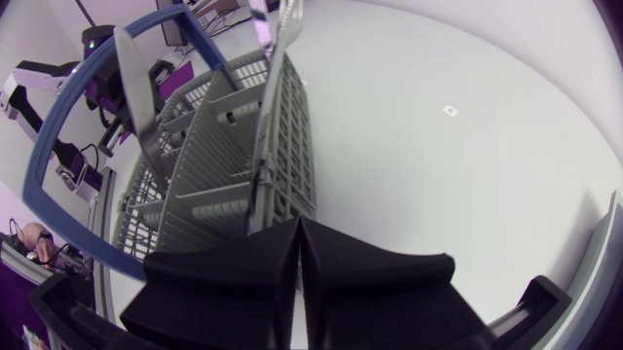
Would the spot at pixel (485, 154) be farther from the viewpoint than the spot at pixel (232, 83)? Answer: no
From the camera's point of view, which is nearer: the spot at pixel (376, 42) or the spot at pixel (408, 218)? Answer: spot at pixel (408, 218)
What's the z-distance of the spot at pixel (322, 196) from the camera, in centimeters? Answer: 22.6
